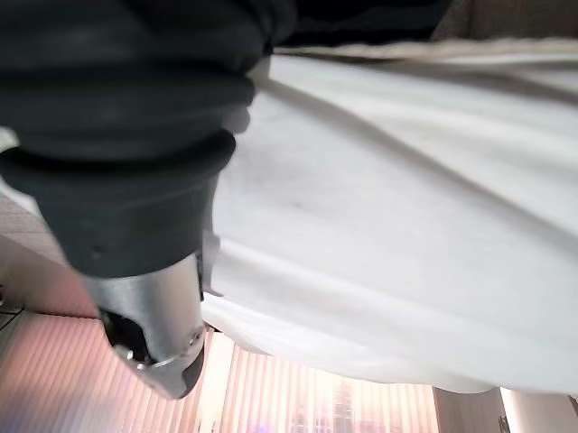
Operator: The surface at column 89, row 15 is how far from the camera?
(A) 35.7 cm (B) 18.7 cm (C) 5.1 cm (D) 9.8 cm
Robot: D
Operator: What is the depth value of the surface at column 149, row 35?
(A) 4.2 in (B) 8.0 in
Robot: A
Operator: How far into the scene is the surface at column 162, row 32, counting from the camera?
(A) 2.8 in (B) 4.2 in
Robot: B
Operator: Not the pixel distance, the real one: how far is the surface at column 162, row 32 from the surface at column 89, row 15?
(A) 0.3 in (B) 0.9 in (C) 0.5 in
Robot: B
